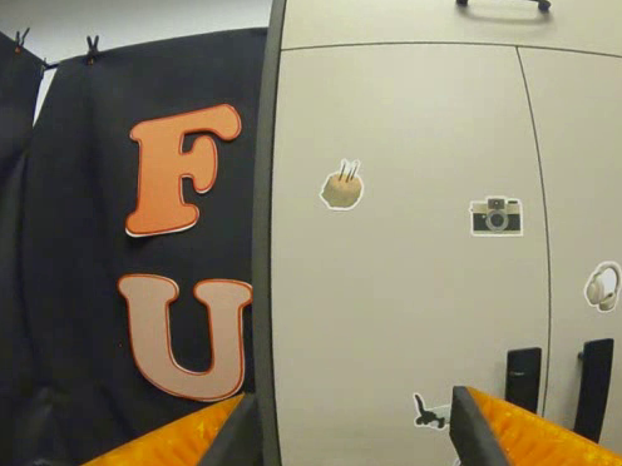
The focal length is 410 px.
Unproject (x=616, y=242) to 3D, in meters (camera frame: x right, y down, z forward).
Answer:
(0.291, 0.014, 0.304)

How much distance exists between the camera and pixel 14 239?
750mm

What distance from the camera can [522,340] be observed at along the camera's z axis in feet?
1.040

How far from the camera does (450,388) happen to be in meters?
0.327

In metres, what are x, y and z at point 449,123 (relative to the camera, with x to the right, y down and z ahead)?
(0.132, -0.120, 0.355)

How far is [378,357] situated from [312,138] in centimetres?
24.3

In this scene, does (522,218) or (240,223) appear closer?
(522,218)

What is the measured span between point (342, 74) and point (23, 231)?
32.89 inches

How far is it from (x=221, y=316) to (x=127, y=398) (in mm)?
385

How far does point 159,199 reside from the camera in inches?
33.90

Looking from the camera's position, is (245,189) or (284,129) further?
(245,189)

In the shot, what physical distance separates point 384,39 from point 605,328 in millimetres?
411

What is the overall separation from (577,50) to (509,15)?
9.3 cm

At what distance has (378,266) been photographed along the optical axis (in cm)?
35.2

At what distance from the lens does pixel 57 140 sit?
2.834 feet

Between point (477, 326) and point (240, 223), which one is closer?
point (477, 326)

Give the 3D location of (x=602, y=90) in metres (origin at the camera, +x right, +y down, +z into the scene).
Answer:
(0.311, -0.173, 0.322)

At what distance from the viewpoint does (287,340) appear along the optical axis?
0.360 meters

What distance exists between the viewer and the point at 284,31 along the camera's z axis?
40.8cm

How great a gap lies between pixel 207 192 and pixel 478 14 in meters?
0.665

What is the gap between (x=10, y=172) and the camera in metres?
0.768
